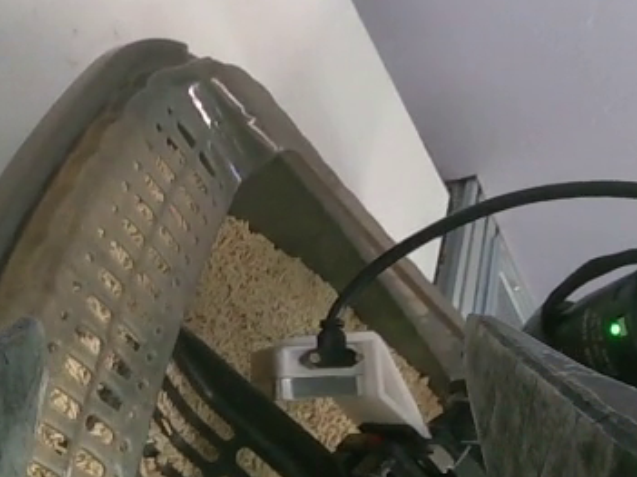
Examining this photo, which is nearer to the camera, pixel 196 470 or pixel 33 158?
pixel 33 158

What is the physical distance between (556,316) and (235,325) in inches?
5.80

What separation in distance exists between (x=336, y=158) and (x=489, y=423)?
40.2 cm

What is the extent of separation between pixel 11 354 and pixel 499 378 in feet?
0.291

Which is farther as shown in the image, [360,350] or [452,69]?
[452,69]

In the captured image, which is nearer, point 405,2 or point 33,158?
point 33,158

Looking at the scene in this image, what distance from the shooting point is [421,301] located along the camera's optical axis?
0.385 m

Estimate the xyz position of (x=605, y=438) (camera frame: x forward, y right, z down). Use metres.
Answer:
(0.090, 0.035, 0.025)

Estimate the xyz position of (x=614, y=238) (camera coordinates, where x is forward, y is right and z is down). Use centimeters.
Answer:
(82.5, 33.3, 0.0)

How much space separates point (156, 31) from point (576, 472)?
1.088 ft

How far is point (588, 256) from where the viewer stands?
84.9cm

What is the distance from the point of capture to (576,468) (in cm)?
9.8

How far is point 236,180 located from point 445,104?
519 millimetres

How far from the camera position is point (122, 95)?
0.770 ft

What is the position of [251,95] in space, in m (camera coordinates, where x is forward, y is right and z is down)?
(0.281, -0.027, -0.057)

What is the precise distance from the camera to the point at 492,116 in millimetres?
756

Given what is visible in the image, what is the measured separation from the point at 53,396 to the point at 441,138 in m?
0.658

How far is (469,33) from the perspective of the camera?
0.702 metres

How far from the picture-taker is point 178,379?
0.294 m

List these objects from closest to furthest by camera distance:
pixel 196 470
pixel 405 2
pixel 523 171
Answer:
pixel 196 470
pixel 405 2
pixel 523 171

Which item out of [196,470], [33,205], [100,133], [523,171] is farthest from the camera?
[523,171]

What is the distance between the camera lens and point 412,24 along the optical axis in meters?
0.708

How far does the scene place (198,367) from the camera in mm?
297
